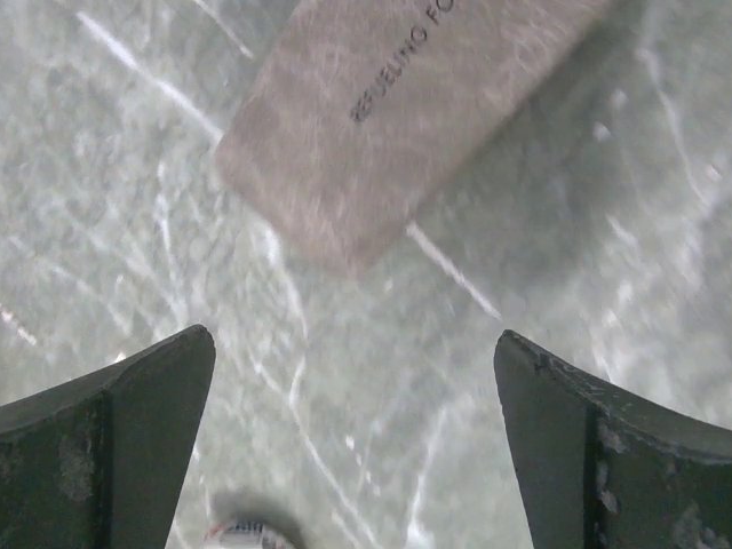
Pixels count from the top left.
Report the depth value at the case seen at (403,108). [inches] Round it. 6 in
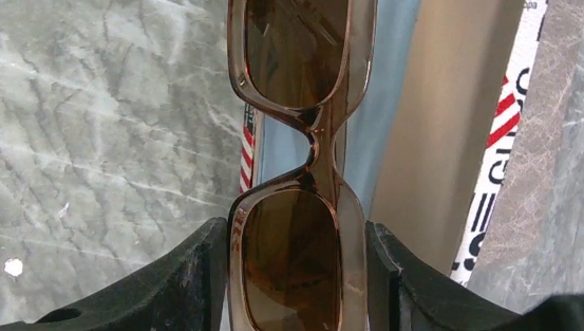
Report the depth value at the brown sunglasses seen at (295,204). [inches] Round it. 6 in
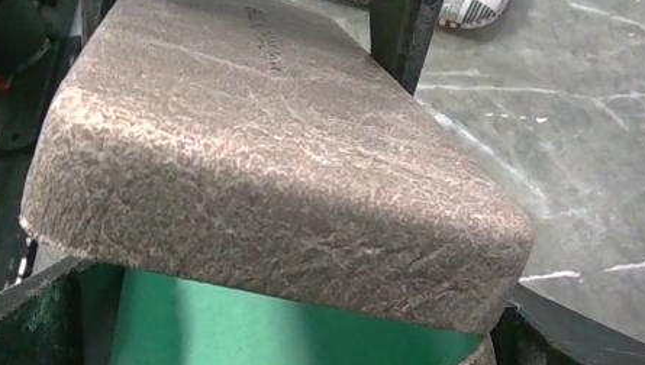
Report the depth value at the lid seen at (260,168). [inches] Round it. 3 in
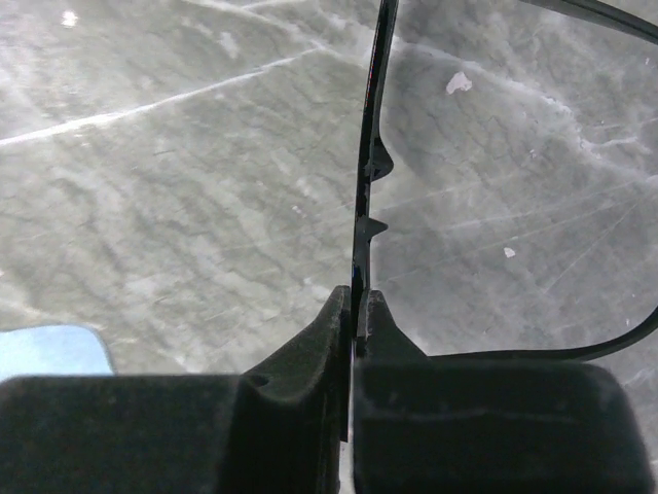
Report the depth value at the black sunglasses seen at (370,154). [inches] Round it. 7 in
